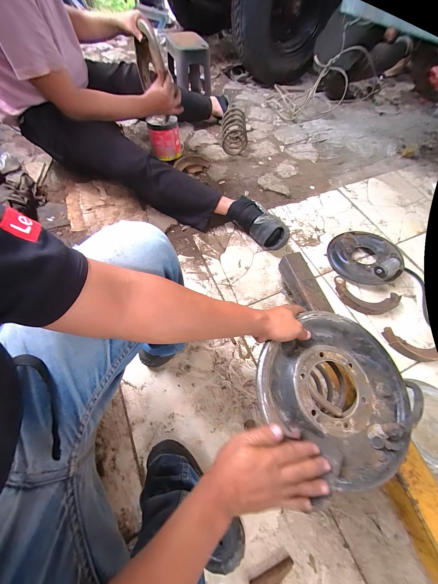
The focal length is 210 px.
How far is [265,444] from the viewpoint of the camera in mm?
297

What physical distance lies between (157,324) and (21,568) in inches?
10.56

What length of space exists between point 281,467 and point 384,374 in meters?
0.256

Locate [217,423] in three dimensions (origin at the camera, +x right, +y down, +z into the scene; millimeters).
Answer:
(-3, 372, 589)

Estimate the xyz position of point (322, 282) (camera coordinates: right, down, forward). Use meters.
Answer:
(0.403, -0.036, 0.810)

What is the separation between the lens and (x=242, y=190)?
1051mm

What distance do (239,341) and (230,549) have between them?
17.98 inches

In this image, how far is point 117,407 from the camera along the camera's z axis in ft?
1.958

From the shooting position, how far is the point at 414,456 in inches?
16.92

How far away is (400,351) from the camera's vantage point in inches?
26.67

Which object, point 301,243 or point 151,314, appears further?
point 301,243

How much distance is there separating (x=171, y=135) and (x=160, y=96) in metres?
0.226

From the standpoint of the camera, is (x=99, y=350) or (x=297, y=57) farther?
(x=297, y=57)

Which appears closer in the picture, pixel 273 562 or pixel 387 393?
pixel 387 393

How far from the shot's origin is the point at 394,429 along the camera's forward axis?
1.063 ft

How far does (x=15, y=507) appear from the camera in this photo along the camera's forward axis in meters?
0.228

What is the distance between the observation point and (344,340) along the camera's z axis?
1.359 feet

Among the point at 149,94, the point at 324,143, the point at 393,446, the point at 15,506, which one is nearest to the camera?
the point at 15,506

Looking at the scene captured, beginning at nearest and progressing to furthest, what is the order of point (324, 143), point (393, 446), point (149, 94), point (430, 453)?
point (393, 446) → point (430, 453) → point (149, 94) → point (324, 143)

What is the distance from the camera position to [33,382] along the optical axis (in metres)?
0.264

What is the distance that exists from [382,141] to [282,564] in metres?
1.796

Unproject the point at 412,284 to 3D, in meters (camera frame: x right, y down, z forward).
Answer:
(0.737, -0.029, 0.796)

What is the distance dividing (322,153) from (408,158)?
17.27 inches
